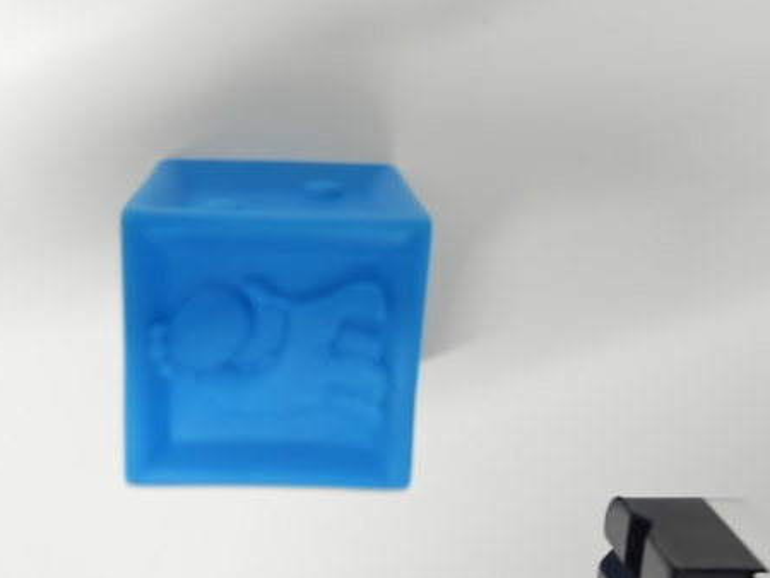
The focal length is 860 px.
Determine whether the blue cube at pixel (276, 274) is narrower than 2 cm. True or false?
False.
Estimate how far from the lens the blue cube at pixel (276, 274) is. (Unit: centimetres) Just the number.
15.4
